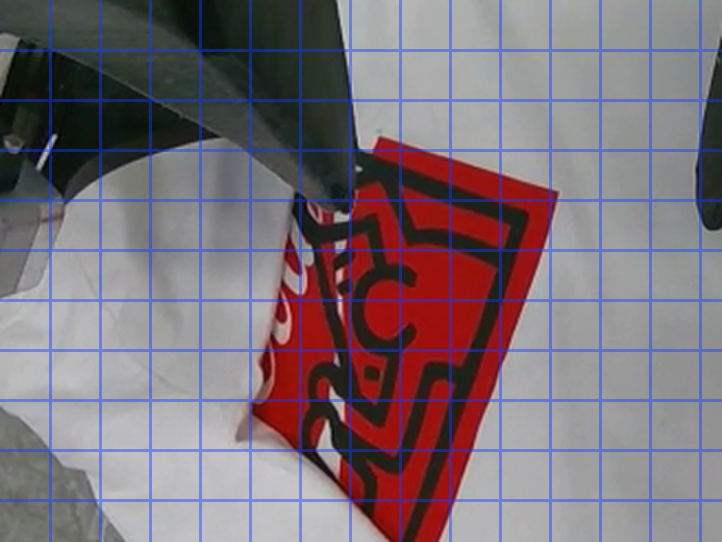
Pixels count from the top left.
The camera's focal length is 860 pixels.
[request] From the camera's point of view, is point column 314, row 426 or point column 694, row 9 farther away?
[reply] Point column 314, row 426
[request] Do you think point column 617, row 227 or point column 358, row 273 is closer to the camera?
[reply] Point column 617, row 227
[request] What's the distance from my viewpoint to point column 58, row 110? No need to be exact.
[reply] 322 millimeters
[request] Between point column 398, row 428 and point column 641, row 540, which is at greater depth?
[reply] Point column 398, row 428
